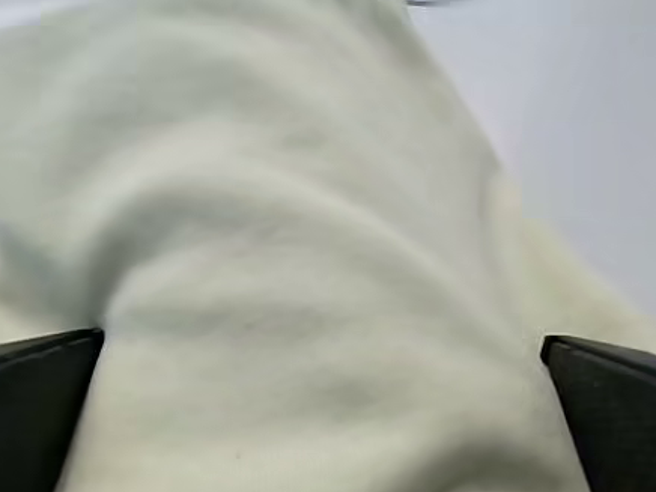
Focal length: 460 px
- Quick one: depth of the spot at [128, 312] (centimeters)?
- 8.7 cm
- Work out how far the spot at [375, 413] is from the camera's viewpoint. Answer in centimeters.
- 7.1 cm
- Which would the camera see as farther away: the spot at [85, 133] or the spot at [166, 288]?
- the spot at [85, 133]
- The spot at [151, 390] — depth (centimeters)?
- 7.8 cm
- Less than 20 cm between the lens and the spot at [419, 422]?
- yes
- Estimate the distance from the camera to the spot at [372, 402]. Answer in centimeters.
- 7.2 cm
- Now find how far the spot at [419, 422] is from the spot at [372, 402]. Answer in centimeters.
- 0.8 cm
